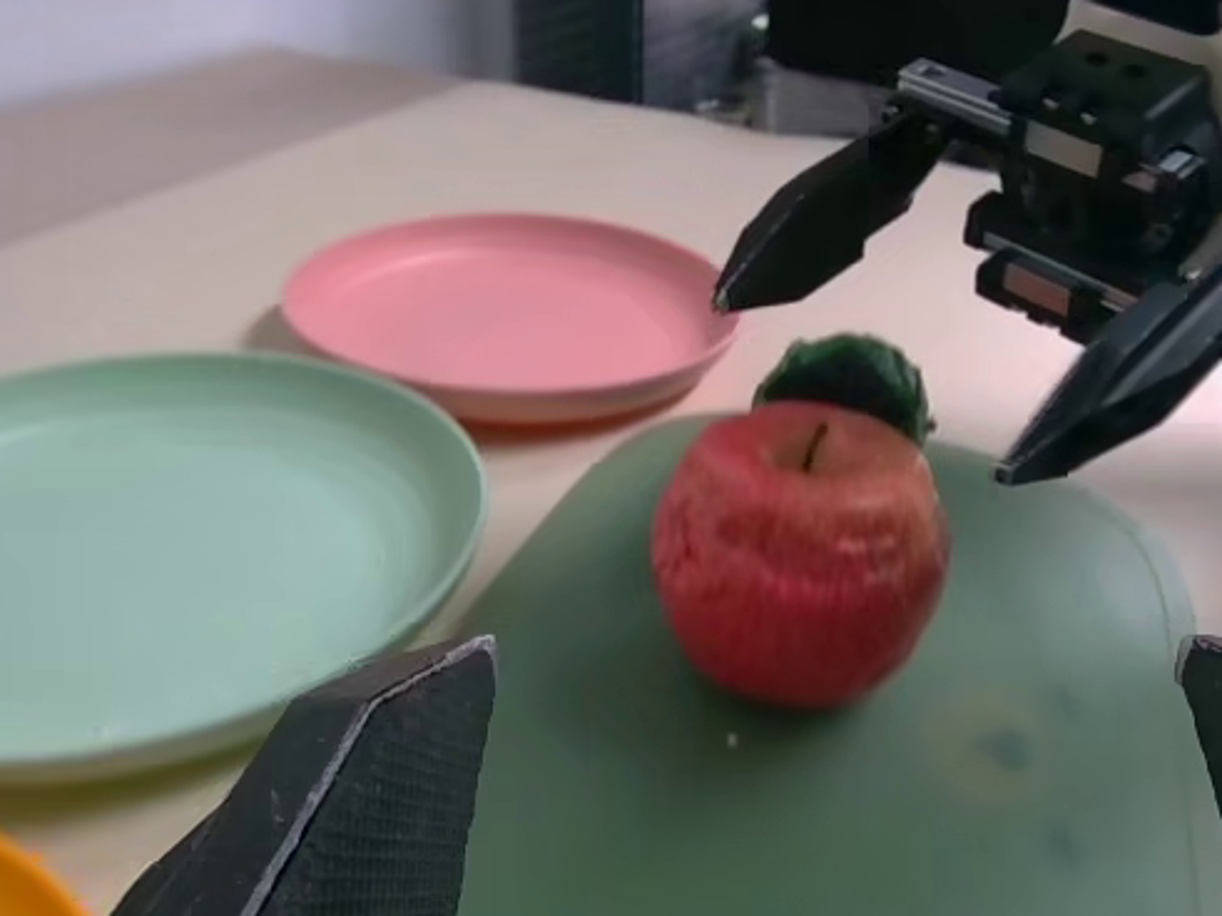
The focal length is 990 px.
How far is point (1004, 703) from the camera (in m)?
0.271
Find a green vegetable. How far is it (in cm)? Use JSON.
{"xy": [847, 374], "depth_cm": 30.5}
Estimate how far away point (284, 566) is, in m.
0.292
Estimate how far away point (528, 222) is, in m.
0.505
